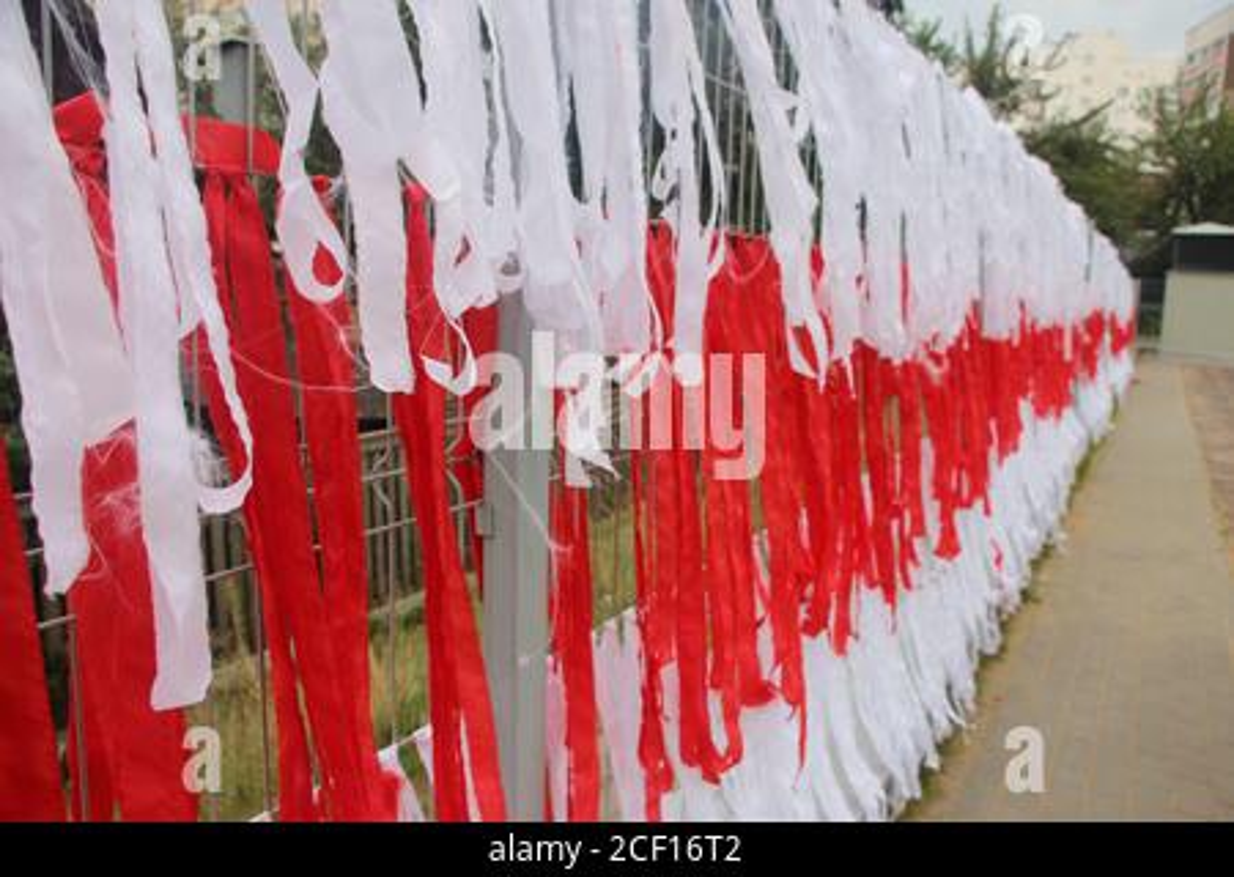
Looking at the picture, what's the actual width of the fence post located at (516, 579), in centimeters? 6.8 cm
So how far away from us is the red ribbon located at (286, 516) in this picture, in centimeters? 158.0 cm
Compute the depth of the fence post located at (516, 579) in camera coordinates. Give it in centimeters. 200.5 cm
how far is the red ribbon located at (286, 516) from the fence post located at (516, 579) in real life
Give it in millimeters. 480 mm
